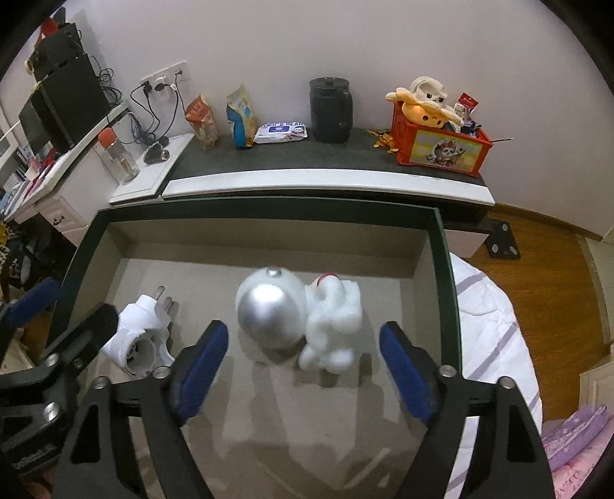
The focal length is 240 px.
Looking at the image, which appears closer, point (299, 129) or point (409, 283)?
point (409, 283)

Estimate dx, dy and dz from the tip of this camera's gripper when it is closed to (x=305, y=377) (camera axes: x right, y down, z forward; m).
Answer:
(0.001, 0.034, 0.005)

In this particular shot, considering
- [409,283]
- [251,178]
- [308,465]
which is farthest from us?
[251,178]

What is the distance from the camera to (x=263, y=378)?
0.445 ft

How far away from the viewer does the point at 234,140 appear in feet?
2.48

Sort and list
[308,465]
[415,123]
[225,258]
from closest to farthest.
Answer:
[308,465], [225,258], [415,123]

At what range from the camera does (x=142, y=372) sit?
0.12m

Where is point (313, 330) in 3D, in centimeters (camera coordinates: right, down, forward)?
(0.5, 3.2, 10.9)

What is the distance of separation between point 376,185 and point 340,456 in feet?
2.18

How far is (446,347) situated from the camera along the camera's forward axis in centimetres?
9.4

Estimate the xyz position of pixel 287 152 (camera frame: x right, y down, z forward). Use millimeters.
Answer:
(-53, -381, 749)

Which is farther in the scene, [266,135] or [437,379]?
[266,135]

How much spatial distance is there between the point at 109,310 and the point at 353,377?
142 mm

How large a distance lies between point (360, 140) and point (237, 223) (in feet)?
2.55

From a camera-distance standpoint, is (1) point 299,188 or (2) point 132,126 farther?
(2) point 132,126

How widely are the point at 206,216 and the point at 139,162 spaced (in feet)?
3.33

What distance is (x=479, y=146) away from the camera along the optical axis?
1.765 ft

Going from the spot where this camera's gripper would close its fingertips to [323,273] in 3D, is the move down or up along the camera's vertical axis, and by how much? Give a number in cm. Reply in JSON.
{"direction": "up", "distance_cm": 3.0}

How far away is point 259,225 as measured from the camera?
6.08 inches

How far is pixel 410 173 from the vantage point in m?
0.66

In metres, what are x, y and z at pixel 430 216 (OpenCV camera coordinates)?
(0.076, -0.028, 0.125)

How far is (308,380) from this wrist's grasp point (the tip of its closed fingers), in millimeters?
36

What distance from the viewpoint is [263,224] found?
15.3 centimetres

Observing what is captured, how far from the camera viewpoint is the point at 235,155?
0.77 meters

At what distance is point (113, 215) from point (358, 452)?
0.27 m

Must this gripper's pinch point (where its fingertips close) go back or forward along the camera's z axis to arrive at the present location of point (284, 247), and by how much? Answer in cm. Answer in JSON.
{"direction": "forward", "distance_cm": 3.8}

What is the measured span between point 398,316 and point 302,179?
0.60 meters
